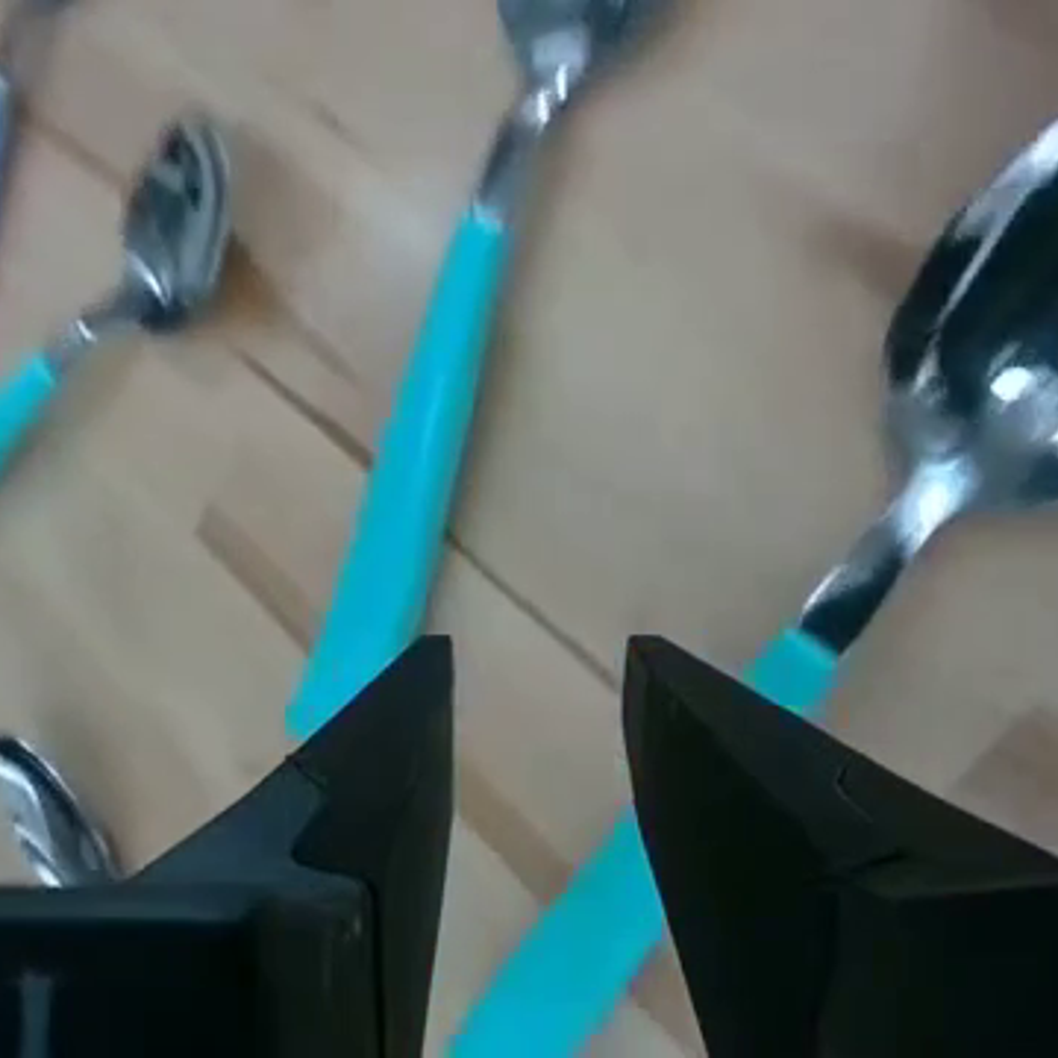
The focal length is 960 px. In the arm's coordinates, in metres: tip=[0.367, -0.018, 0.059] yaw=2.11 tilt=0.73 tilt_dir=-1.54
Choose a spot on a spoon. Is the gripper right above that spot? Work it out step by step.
Spoon: pixel (174, 230)
Where the gripper would land: (755, 626)
Offset right in the image ≈ -0.125 m
Offset up in the image ≈ 0.079 m
Image right, in the arm's axes = (cos(yaw), sin(yaw)) = (cos(2.11), sin(2.11)) = (-0.513, 0.858)
Image up, in the arm's axes = (-sin(yaw), cos(yaw)) = (-0.858, -0.513)
Move = offset right · image right + offset up · image up = -0.125 · (-0.513, 0.858) + 0.079 · (-0.858, -0.513) = (-0.004, -0.148) m
Goal = tip + move = (0.367, -0.018) + (-0.004, -0.148) = (0.363, -0.166) m
Distance to move = √((-0.004)² + (-0.148)²) = 0.148 m
Lined up (within 0.02 m)? 0.148 ≥ 0.02, so no
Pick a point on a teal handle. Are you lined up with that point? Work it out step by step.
Teal handle: pixel (377, 603)
Where the gripper would land: (755, 626)
Offset right in the image ≈ -0.068 m
Offset up in the image ≈ 0.000 m
Image right, in the arm's axes = (cos(yaw), sin(yaw)) = (cos(2.11), sin(2.11)) = (-0.513, 0.858)
Image up, in the arm's axes = (-sin(yaw), cos(yaw)) = (-0.858, -0.513)
Move = offset right · image right + offset up · image up = -0.068 · (-0.513, 0.858) + 0.000 · (-0.858, -0.513) = (0.035, -0.058) m
Goal = tip + move = (0.367, -0.018) + (0.035, -0.058) = (0.402, -0.076) m
Distance to move = √(0.035² + (-0.058)²) = 0.068 m
Lined up (within 0.02 m)? 0.068 ≥ 0.02, so no
